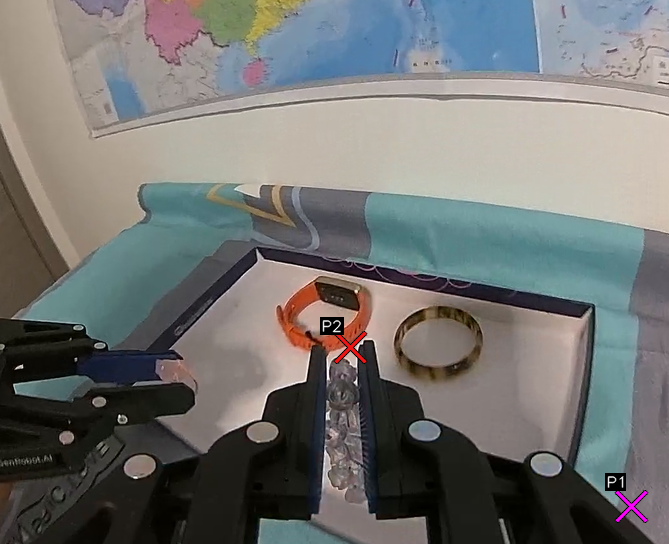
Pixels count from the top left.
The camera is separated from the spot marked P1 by fourteen centimetres.
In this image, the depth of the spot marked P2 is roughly twenty-nine centimetres.
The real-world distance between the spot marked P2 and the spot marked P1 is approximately twenty-two centimetres.
